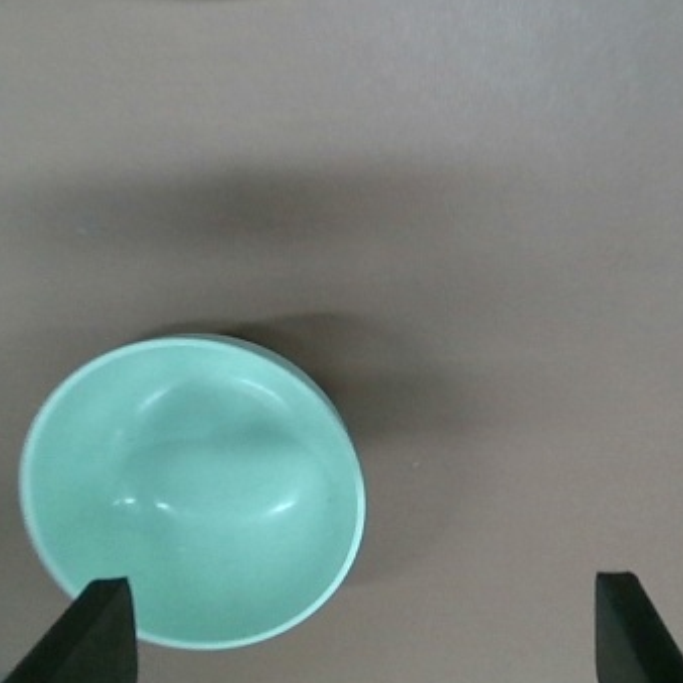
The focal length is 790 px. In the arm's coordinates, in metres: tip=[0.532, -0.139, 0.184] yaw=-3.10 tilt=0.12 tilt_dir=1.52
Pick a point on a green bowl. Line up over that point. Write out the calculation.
Green bowl: pixel (190, 467)
Where the gripper would land: (392, 345)
Gap right in the image ~ -0.090 m
Gap up in the image ~ -0.053 m
Image right, in the arm's axes = (cos(yaw), sin(yaw)) = (cos(-3.10), sin(-3.10)) = (-0.999, -0.042)
Image up, in the arm's axes = (-sin(yaw), cos(yaw)) = (0.042, -0.999)
Move = gap right * image right + gap up * image up = -0.090 * (-0.999, -0.042) + (-0.053) * (0.042, -0.999) = (0.088, 0.057) m
New position = tip + move = (0.532, -0.139) + (0.088, 0.057) = (0.620, -0.082) m
Length of the move = sqrt(0.088**2 + 0.057**2) = 0.105 m
Lined up before the move (within 0.02 m)? 0.105 >= 0.02, so no
